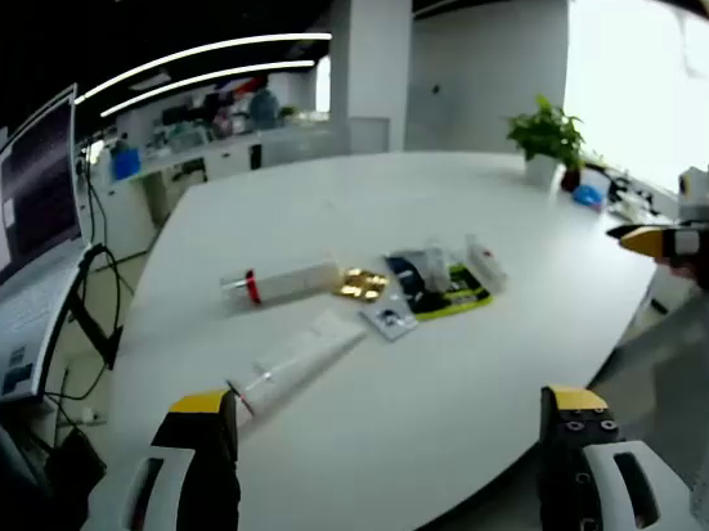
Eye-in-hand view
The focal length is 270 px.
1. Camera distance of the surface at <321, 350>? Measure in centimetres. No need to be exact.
27 cm.
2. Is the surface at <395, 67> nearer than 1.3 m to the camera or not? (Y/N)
N.
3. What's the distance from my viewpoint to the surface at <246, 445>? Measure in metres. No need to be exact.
0.19 m.
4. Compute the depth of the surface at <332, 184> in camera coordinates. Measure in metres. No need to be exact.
0.78 m.
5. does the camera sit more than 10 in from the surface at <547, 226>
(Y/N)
Y.
